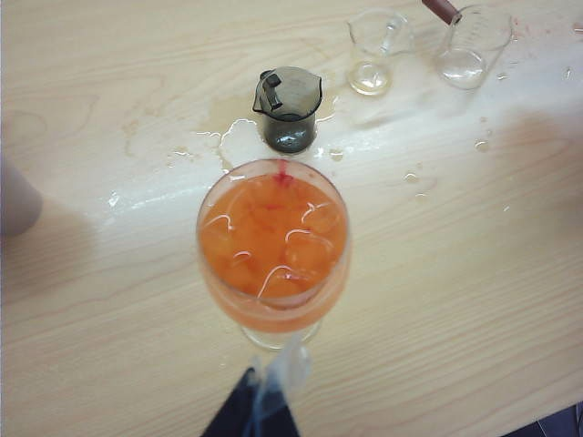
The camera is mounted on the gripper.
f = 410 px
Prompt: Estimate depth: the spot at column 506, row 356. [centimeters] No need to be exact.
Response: about 35 centimeters

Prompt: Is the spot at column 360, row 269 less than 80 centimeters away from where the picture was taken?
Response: yes

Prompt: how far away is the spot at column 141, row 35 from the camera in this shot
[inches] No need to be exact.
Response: about 18 inches

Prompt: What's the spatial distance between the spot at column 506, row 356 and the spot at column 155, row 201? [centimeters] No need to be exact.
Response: about 34 centimeters

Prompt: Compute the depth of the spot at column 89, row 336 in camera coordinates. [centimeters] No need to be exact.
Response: about 34 centimeters

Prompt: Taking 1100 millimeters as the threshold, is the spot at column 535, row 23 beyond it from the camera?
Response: no

